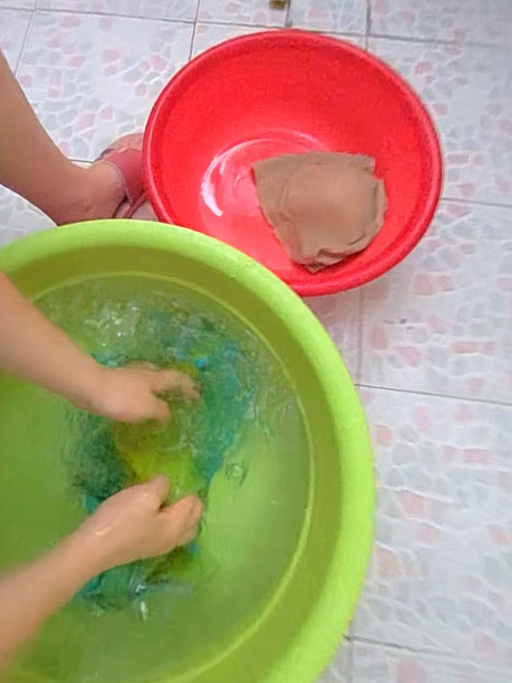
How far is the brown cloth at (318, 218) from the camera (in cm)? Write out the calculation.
Edge pixels: (256, 197), (386, 197)
Actual span ≈ 19.1 cm
Apparent span = 386 − 256 = 130 px
Focal length ≈ 490 px
Depth = focal length × actual span ÷ apparent span = 490 × 19.1 ÷ 130 = 72.0 cm
